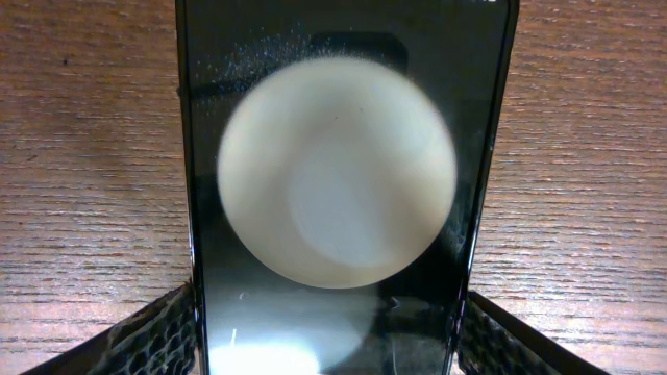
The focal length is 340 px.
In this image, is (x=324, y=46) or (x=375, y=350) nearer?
(x=324, y=46)

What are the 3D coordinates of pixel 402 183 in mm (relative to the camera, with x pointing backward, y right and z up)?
(-84, 17, 1)

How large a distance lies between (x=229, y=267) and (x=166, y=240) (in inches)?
0.76

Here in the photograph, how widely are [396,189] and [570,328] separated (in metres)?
0.071

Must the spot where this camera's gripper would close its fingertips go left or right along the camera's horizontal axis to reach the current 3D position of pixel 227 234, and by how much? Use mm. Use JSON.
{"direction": "left", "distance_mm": 27}

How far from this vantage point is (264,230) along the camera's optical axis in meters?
0.088

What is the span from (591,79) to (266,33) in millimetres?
80

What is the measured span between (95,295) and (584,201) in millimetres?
140

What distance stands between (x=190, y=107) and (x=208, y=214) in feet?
0.089

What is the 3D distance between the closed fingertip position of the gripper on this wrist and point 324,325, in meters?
0.006

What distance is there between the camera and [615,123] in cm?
8.5

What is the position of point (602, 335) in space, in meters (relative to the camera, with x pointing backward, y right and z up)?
(-0.101, 0.081, -0.044)

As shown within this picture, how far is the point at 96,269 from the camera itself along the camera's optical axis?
0.314 feet

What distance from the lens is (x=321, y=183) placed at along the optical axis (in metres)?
0.083

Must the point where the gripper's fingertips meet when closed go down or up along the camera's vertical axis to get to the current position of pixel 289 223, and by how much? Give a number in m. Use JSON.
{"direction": "up", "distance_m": 0.025}

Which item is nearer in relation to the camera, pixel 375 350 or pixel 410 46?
pixel 410 46

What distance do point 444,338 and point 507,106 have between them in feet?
0.221

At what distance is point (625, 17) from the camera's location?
0.079m

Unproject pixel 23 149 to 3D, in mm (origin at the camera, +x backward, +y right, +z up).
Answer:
(-87, -81, 10)

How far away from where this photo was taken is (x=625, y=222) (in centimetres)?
9.2

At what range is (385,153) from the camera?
0.082 m

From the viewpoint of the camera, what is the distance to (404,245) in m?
0.090

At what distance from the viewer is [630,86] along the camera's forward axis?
3.26 inches

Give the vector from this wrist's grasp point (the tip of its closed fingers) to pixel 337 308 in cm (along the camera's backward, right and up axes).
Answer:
(0.0, 0.2, 0.0)
